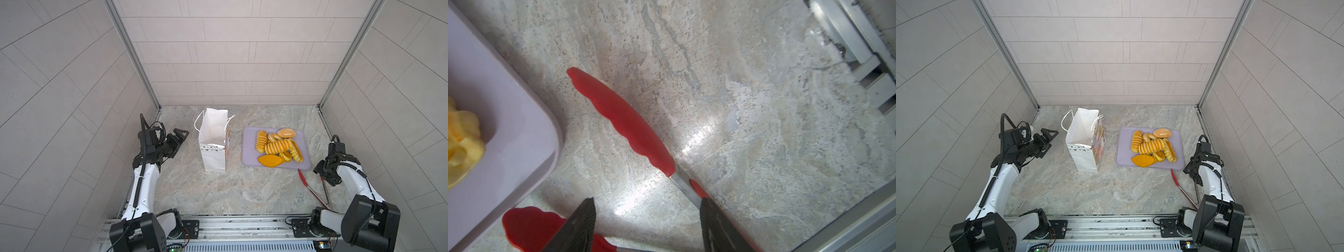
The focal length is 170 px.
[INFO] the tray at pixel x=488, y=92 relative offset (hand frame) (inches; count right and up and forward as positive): -4.6, 1.6, 2.5
